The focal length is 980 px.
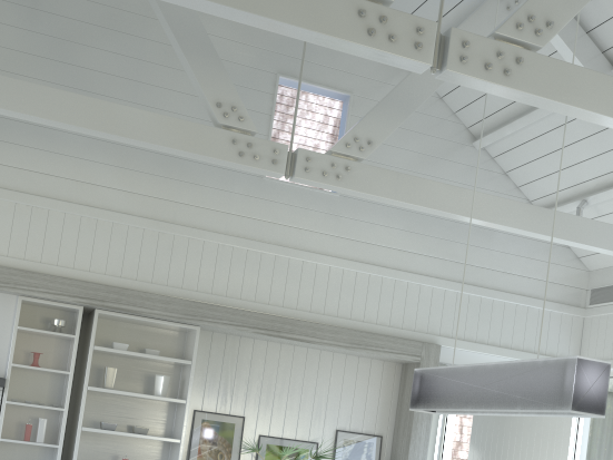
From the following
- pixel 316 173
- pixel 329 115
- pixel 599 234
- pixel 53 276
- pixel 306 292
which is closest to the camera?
pixel 316 173

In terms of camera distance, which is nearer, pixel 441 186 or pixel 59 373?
pixel 441 186

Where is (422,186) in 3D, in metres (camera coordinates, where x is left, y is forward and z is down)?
(-0.84, 7.21, -0.31)

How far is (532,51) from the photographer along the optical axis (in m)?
4.91

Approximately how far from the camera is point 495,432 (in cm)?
1135

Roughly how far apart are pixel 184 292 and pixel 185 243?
443mm

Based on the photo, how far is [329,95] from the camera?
981 cm

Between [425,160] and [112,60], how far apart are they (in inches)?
121

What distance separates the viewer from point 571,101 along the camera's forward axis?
4.94 m

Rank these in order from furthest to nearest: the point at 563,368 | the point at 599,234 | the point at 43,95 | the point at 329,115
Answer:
1. the point at 329,115
2. the point at 599,234
3. the point at 43,95
4. the point at 563,368

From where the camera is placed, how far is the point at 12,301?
848 centimetres

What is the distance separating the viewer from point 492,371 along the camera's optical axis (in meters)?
5.50

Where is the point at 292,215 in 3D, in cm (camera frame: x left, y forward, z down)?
(13, 930, -13)

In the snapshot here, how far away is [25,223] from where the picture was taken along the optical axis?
8.53 metres

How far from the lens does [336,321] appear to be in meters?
9.25

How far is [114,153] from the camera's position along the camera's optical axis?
29.1 feet

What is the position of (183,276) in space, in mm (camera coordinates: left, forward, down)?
(1105, 8883, 423)

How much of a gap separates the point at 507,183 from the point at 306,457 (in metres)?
3.45

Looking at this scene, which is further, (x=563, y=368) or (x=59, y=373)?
(x=59, y=373)

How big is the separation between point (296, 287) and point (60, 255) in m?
2.13

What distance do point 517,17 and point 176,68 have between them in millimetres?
4813

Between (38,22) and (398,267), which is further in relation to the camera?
(398,267)

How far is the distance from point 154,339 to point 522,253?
3807mm
